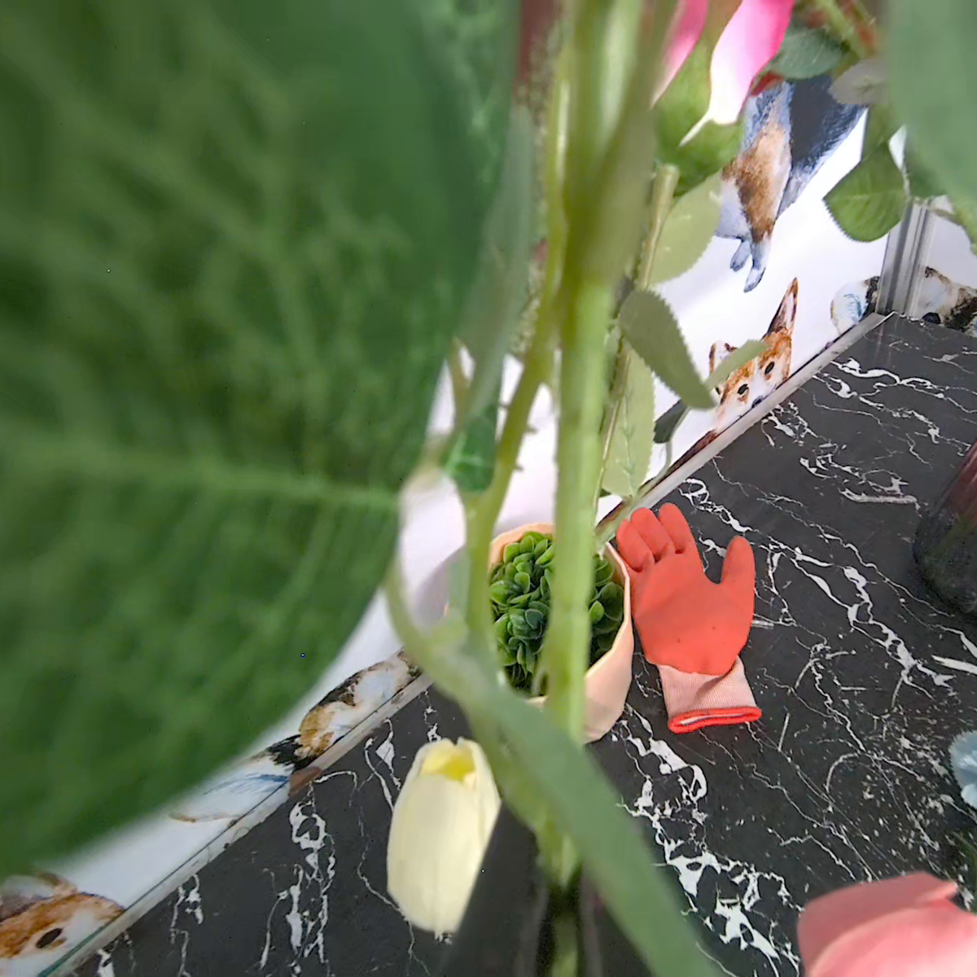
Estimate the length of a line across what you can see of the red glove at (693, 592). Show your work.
Physical span ≈ 19.4 cm
Endpoints: (675, 506), (722, 724)
Apparent span = sqrt((722 - 675)^2 + (724 - 506)^2) = 223 px
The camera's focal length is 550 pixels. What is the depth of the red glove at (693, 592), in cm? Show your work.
Distance = focal length * physical span / apparent span = 550 * 19.4 / 223 = 47.8 cm
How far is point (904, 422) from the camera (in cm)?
57.1
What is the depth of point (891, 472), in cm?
53.4
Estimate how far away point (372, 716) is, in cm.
49.9
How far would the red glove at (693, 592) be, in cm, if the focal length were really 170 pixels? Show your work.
Distance = focal length * physical span / apparent span = 170 * 19.4 / 223 = 14.8 cm
